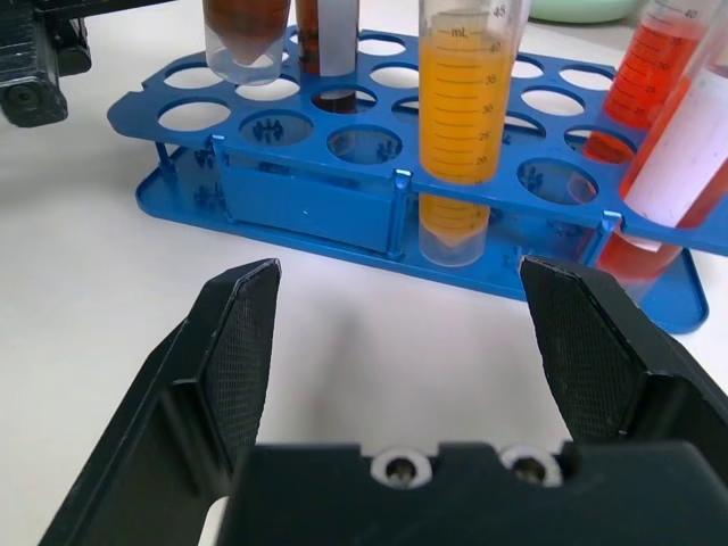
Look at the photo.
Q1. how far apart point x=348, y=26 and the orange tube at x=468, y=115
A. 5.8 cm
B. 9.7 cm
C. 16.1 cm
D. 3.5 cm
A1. B

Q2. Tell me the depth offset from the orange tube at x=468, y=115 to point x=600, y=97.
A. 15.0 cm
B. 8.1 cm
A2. B

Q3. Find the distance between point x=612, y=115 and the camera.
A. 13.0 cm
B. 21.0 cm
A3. B

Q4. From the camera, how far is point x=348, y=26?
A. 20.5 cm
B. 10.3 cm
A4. A

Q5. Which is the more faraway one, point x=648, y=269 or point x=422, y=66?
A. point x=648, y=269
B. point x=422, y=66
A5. A

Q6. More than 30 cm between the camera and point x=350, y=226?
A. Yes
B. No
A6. B

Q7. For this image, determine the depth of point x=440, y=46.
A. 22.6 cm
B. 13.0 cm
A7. B

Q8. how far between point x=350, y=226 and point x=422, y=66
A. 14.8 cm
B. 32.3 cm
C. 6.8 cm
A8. C

